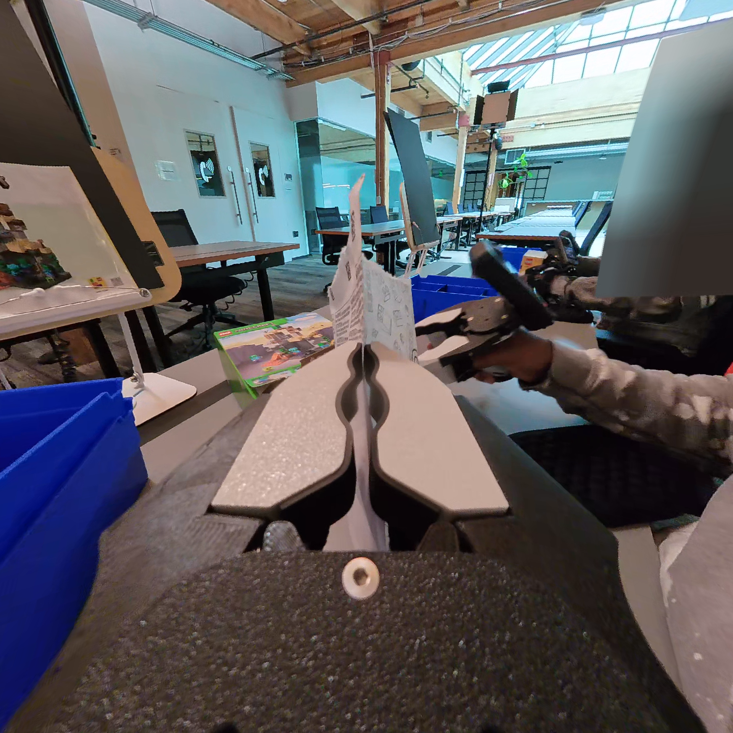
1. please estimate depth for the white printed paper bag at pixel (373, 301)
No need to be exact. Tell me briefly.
Estimated at 14 cm.
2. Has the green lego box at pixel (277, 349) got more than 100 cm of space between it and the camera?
Nope
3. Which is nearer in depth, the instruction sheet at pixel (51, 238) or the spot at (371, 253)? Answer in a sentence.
The closer one is the instruction sheet at pixel (51, 238).
